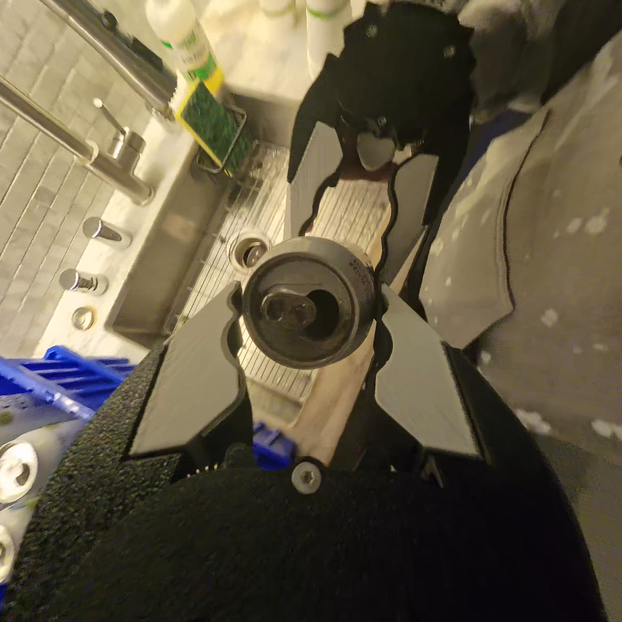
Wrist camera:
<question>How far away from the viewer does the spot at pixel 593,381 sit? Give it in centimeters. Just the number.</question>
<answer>17.5</answer>
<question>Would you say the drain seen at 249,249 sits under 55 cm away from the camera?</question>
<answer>No</answer>
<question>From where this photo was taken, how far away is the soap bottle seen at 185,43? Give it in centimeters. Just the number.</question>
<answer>45.7</answer>
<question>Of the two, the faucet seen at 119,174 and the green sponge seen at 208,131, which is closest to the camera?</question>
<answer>faucet</answer>
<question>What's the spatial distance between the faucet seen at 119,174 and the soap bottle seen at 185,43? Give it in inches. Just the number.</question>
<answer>10.1</answer>
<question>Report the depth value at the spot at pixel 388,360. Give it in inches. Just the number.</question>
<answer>3.4</answer>
